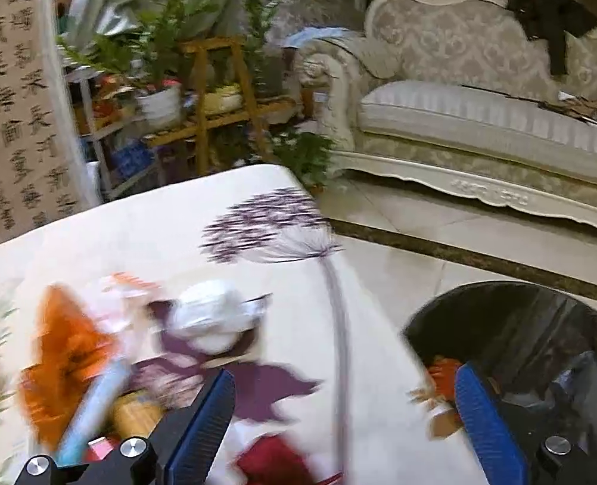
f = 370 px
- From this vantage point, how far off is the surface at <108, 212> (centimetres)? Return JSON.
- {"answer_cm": 39.4}
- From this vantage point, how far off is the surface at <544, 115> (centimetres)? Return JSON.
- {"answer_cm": 118.0}
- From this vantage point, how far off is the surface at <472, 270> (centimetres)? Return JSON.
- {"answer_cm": 118.8}
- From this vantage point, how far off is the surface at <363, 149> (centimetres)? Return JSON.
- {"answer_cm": 159.8}
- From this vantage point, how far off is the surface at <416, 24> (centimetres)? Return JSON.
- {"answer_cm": 172.3}
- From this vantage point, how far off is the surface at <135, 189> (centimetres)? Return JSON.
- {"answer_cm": 142.5}
